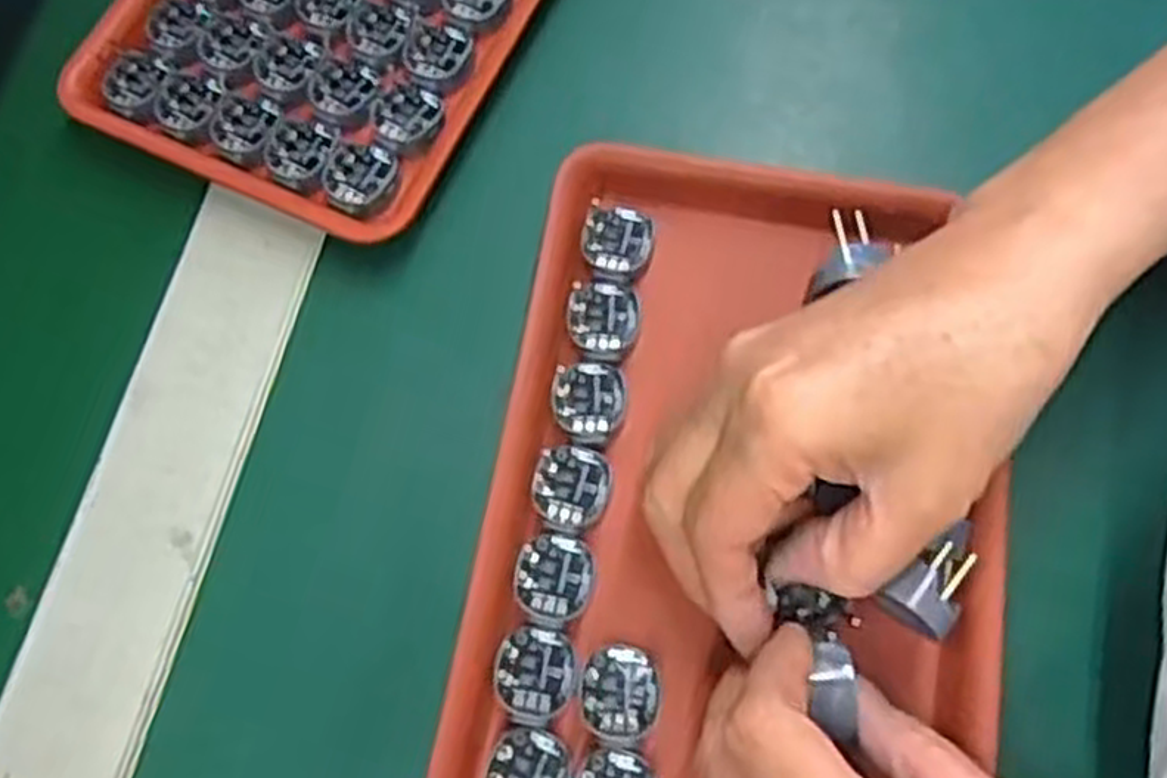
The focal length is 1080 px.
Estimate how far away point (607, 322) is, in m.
0.372
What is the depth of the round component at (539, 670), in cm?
33.2
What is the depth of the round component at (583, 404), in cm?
36.2
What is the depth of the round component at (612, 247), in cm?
38.4
